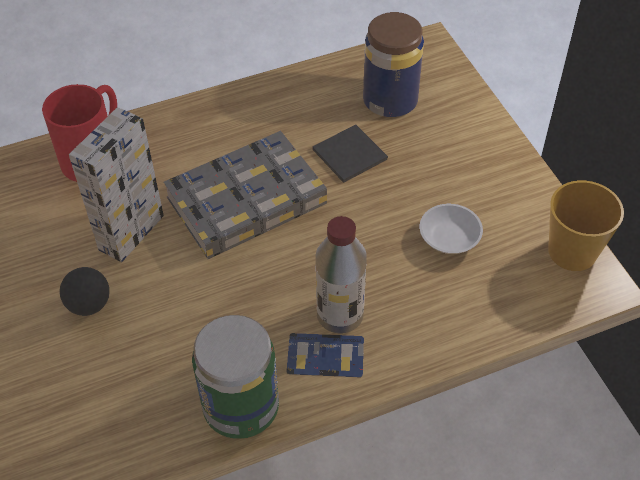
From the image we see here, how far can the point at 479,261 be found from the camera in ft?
3.913

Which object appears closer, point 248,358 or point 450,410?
point 248,358

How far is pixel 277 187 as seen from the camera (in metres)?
1.228

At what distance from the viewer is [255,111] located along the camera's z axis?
4.438 feet

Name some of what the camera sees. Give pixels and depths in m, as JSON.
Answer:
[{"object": "bottle", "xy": [340, 277], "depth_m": 1.043}, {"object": "card", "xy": [325, 355], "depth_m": 1.112}]

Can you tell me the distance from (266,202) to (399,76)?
24.7cm

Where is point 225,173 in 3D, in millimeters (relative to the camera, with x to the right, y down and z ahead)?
(-120, -85, 1243)

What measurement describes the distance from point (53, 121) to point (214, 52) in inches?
51.11

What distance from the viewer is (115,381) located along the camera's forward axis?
1.095m

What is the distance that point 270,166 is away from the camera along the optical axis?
1250 mm

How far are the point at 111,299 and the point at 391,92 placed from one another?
17.97 inches

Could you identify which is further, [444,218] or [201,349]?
[444,218]

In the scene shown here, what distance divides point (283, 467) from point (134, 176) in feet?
2.780

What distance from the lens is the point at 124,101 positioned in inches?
94.43

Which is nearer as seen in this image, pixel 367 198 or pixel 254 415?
pixel 254 415

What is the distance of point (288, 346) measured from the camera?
112.1 centimetres

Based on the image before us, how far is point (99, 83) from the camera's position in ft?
7.999

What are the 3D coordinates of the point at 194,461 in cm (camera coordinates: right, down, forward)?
(-13.3, 23.5, 103.5)
